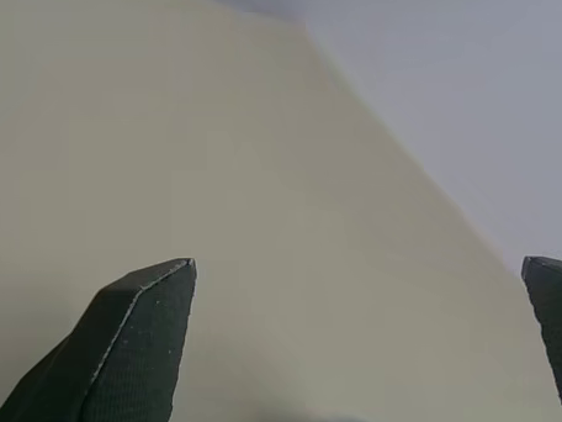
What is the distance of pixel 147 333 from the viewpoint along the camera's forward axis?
7.6 cm

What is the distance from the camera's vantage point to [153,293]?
0.262 ft

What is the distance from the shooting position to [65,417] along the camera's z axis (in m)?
0.056

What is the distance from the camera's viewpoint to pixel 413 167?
671 millimetres

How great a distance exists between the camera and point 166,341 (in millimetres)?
84

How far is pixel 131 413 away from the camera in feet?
0.224
